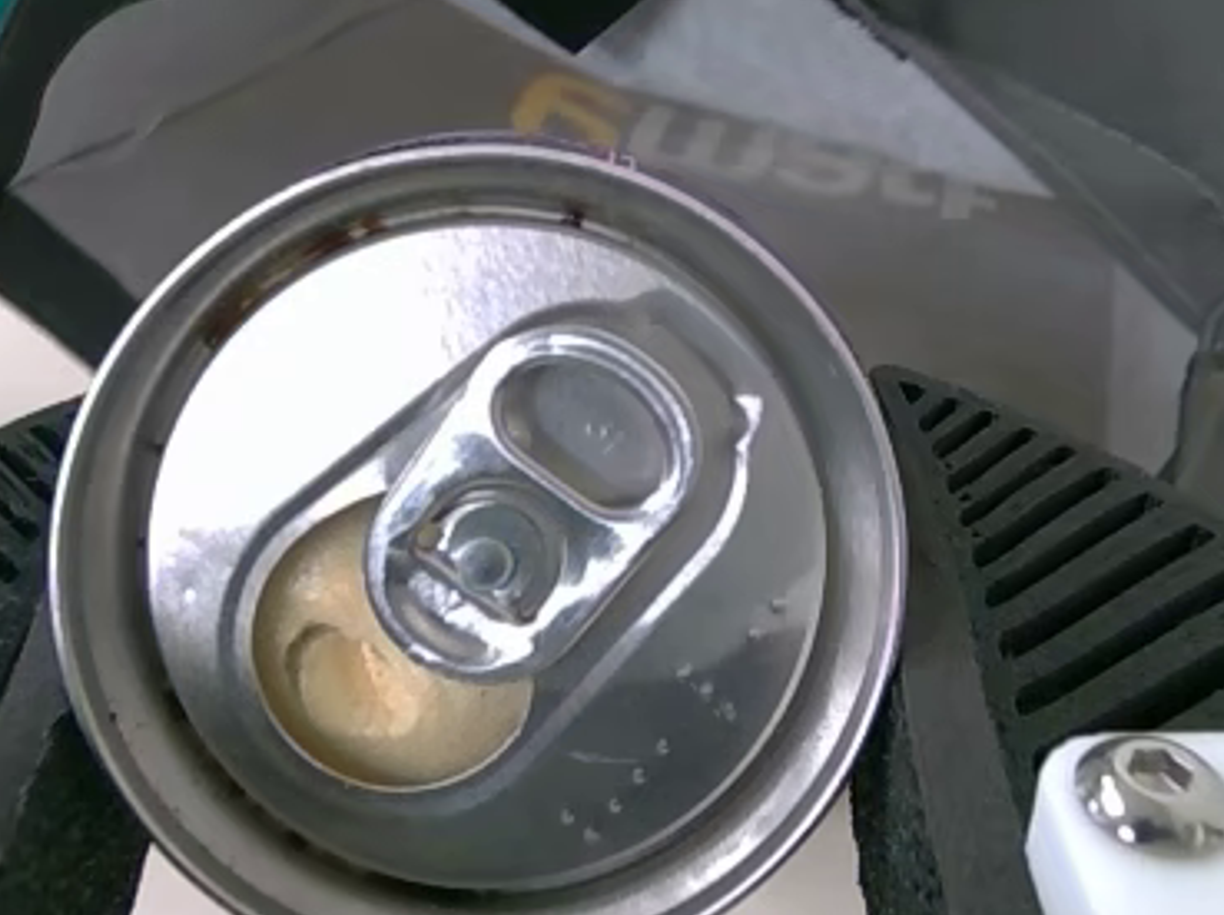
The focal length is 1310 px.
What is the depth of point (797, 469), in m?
0.088
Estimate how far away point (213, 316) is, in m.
0.089
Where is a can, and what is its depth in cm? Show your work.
Pixel: (476, 508)
Edge pixels: (179, 865), (777, 267)
Size in the image = √((777 − 179)² + (865 − 267)²) = 846 px
Actual size ≈ 5.5 cm
Distance from the camera = focal length × actual size / size in the image = 1310 × 5.5 / 846 = 8.5 cm
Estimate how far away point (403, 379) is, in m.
0.088
